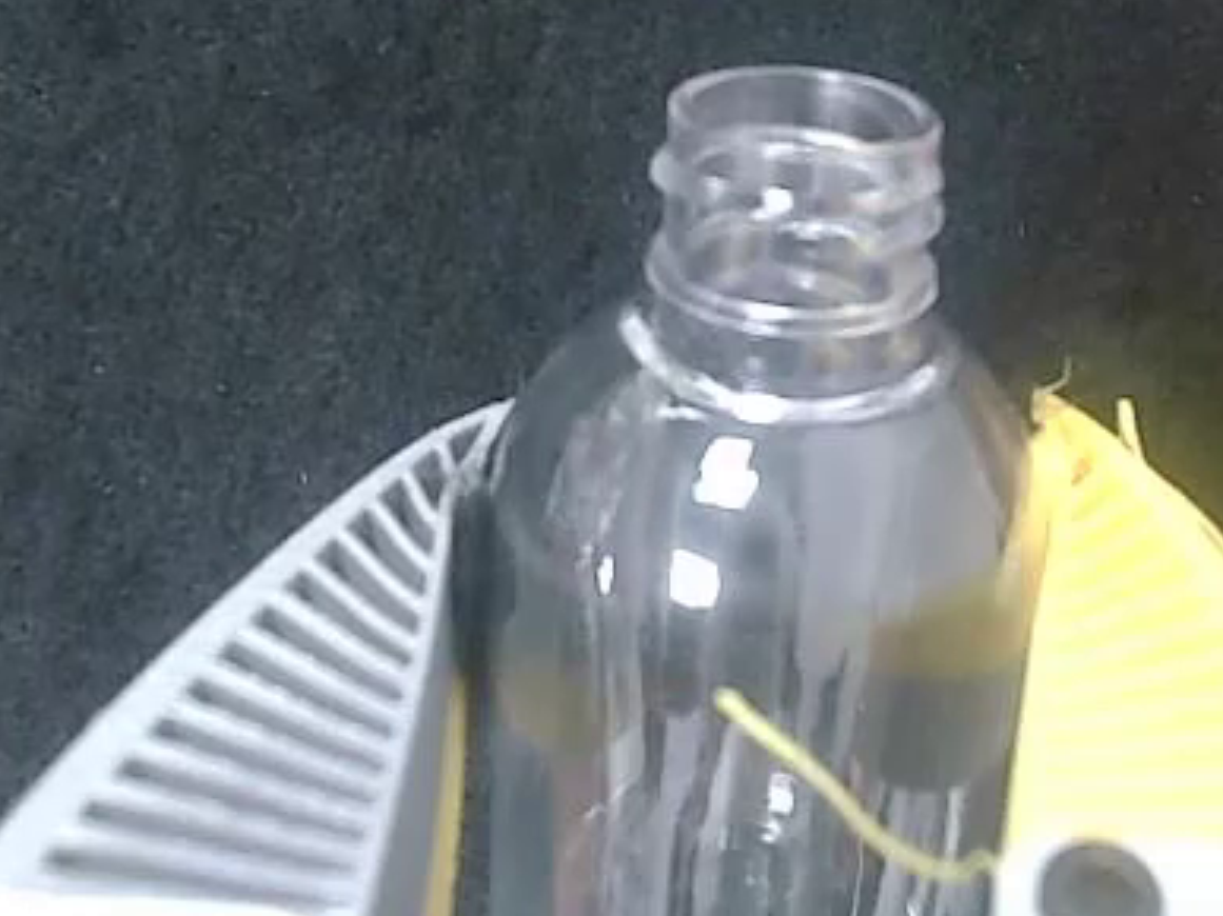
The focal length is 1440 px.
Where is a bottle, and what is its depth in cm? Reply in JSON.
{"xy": [756, 488], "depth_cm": 10.2}
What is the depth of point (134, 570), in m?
0.19
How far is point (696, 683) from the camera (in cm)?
10.0
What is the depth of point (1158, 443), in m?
0.19
